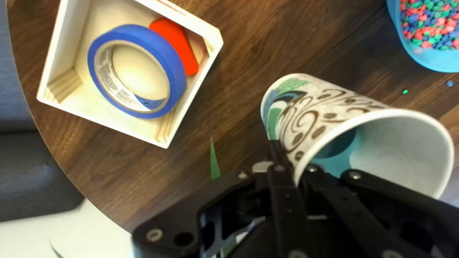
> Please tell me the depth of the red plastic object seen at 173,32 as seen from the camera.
Maybe 257 mm.
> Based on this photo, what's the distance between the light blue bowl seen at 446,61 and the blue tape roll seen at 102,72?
About 366 mm.
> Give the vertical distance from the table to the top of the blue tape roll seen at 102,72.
It reaches 60 mm.
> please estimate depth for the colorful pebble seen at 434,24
Looks like 279 mm.
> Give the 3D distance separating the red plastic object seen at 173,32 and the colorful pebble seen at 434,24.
Straight line: 273 mm.
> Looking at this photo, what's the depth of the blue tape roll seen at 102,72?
About 277 mm from the camera.
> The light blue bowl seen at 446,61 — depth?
281 mm.
